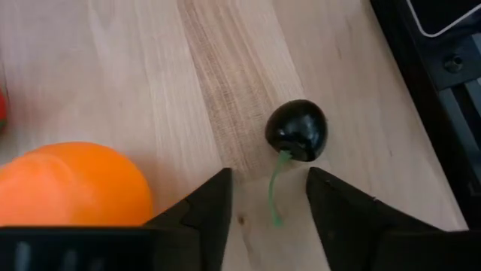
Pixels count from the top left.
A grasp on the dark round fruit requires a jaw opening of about 2.1 centimetres.
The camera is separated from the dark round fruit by 8.4 centimetres.
